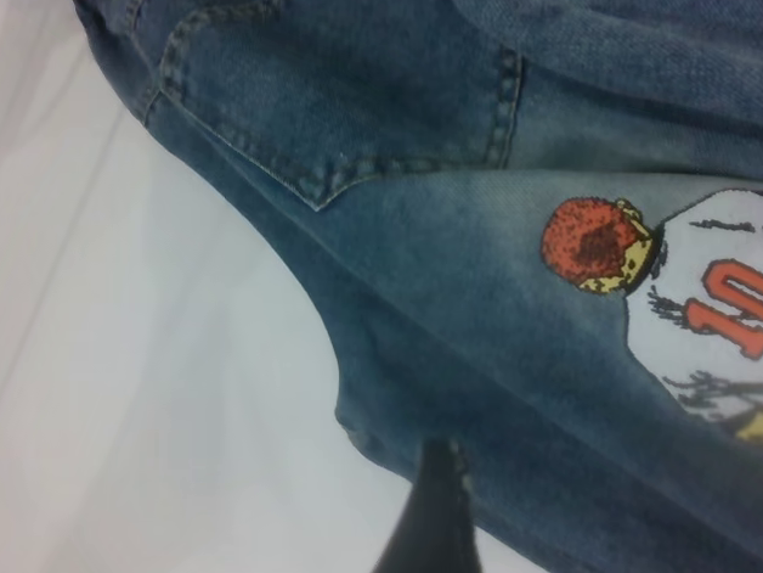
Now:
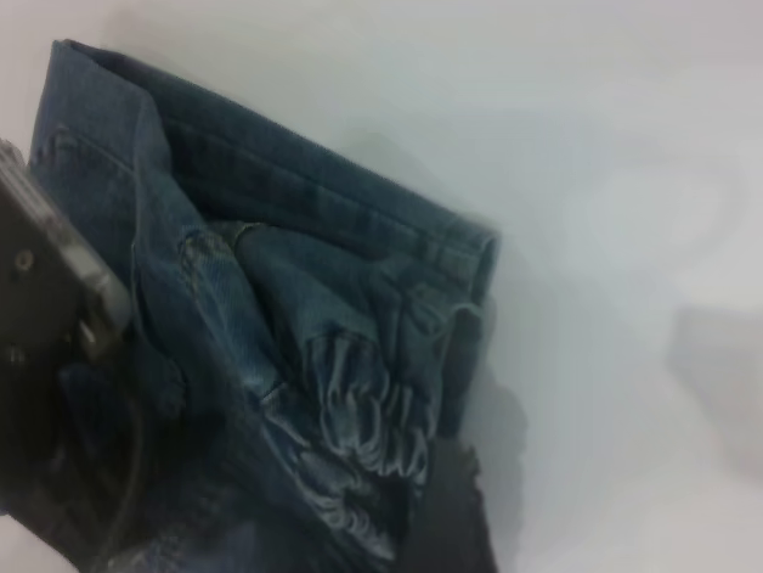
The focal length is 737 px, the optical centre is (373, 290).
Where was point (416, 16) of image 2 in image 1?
out of view
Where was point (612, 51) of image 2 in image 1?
out of view
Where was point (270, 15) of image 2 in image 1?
out of view
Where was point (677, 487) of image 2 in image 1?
out of view
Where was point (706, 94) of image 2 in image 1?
out of view
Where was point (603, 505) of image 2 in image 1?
out of view
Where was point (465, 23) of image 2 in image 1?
out of view
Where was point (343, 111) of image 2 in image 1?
out of view
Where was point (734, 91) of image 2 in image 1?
out of view
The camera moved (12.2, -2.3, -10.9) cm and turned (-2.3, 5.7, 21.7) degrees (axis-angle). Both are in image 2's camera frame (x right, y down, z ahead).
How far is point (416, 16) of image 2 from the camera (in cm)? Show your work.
Match in image 1: out of view, so can't triangulate
Depth by eye ~ 30.0 cm
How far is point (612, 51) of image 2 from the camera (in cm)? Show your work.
Match in image 1: out of view, so can't triangulate
Depth by eye ~ 26.4 cm
